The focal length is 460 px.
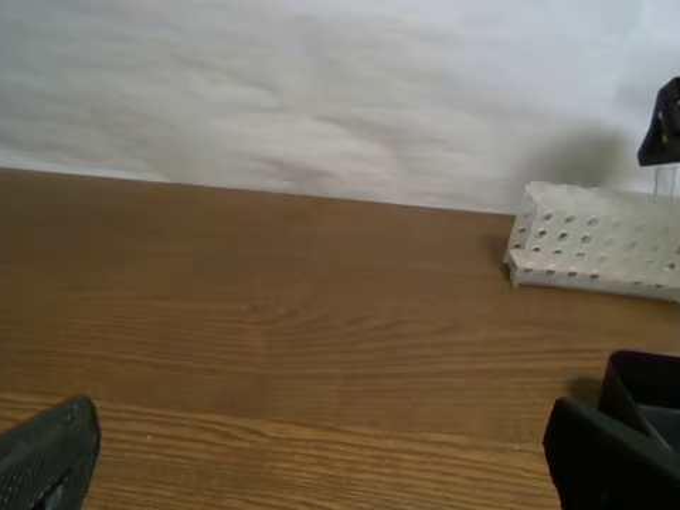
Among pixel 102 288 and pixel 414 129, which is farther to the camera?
pixel 414 129

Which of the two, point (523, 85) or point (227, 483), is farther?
point (523, 85)

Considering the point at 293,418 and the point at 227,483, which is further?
the point at 293,418

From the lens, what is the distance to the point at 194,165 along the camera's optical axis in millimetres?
605

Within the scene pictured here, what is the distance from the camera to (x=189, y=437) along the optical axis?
0.941 feet

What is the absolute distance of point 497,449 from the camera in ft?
0.99

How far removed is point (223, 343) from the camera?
36.4 centimetres

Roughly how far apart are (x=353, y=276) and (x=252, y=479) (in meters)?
0.24

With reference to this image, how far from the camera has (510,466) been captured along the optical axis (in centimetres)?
29.1

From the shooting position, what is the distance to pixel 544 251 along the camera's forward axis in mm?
467

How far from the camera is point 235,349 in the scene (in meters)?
0.36

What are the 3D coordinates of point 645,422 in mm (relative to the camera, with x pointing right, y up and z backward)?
(185, -102, -285)

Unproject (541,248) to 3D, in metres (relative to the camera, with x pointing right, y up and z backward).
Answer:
(0.200, 0.006, -0.466)

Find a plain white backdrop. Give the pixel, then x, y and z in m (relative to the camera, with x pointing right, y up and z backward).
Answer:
[230,85], at (-0.134, 0.206, -0.553)

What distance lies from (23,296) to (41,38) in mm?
334

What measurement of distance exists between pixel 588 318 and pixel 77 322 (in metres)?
0.46

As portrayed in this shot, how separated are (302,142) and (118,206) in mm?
244

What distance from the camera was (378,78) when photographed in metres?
0.55
